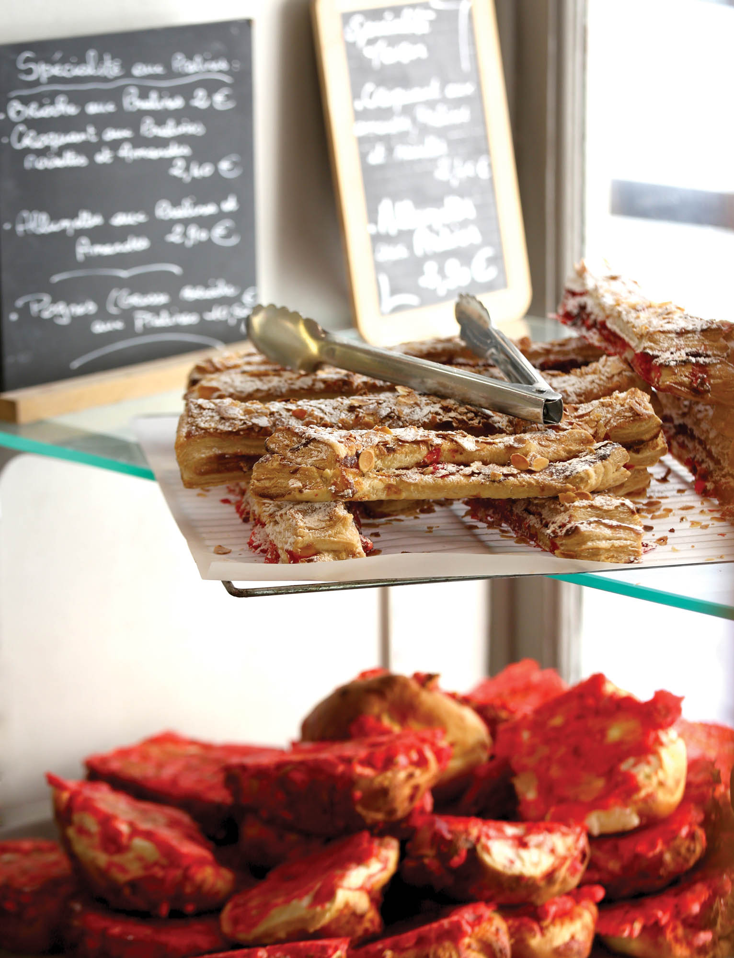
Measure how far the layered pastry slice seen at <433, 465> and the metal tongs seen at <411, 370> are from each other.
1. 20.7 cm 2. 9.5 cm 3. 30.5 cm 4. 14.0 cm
2.
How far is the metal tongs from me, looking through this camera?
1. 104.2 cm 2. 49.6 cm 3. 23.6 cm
1.
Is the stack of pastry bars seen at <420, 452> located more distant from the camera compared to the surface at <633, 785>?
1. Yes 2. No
2.
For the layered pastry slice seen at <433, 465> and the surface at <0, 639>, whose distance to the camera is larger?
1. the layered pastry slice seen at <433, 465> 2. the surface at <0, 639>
2.
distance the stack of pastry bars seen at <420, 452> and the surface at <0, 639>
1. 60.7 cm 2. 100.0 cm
1.
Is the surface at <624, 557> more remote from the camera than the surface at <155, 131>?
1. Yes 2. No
2.
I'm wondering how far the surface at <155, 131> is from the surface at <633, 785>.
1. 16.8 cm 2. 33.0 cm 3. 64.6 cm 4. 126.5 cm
3.
